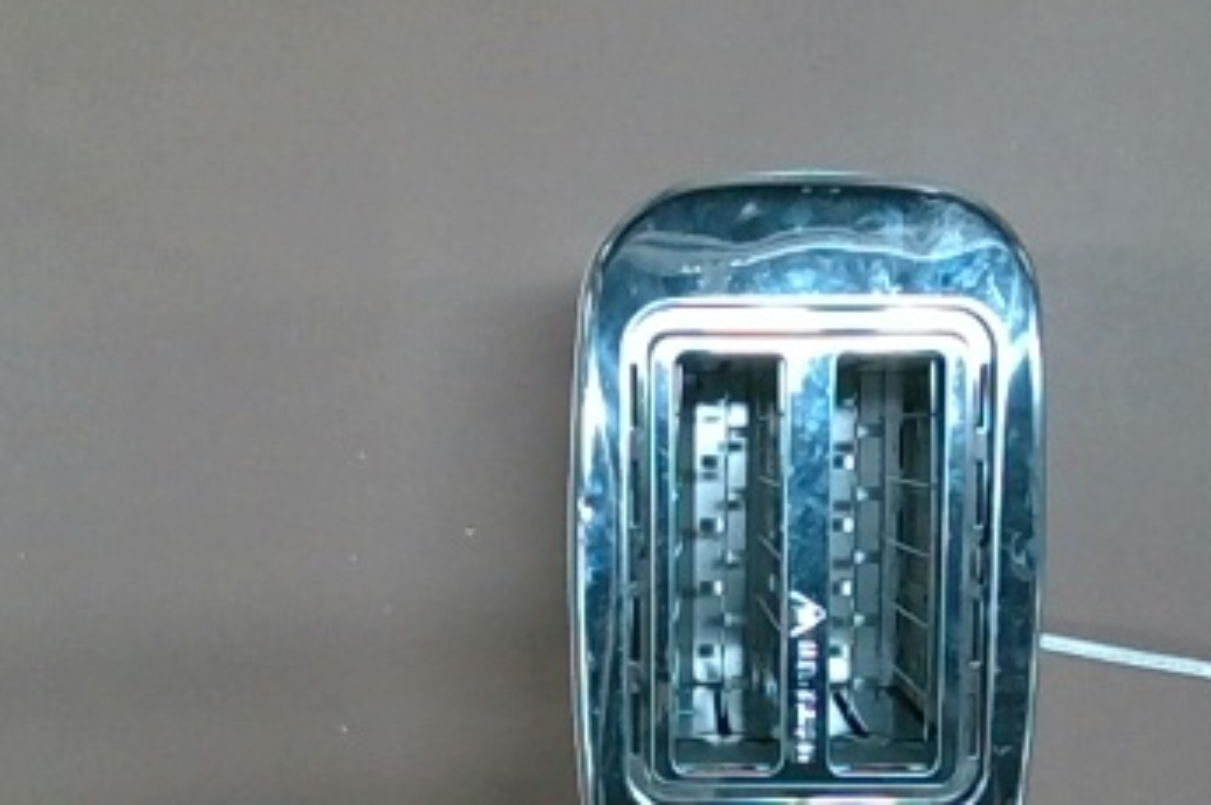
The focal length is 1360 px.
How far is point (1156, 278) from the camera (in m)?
0.604
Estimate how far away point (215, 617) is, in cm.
62.9
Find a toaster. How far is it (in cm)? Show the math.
Position in the image: (810, 589)
Edge pixels: (572, 551), (1041, 551)
Size in the image = 1041 - 572 = 469 px
Actual size ≈ 15.5 cm
Depth = focal length · actual size / size in the image = 1360 · 15.5 / 469 = 44.9 cm
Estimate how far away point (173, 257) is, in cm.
61.0
